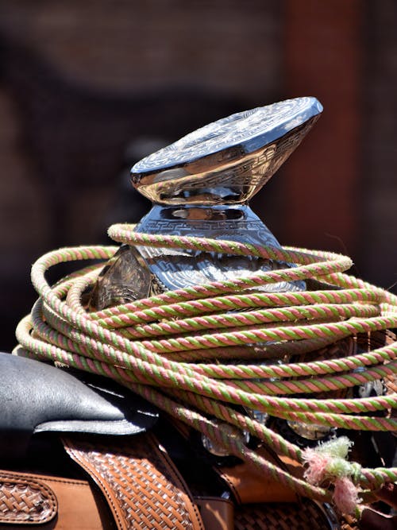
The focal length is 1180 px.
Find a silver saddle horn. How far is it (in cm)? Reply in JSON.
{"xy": [209, 200], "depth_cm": 61.7}
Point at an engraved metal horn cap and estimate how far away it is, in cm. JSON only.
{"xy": [226, 156], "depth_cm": 59.7}
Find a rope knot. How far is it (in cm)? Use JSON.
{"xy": [334, 471], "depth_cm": 54.4}
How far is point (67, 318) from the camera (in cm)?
59.9
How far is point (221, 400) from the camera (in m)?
0.574
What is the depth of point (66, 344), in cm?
60.1
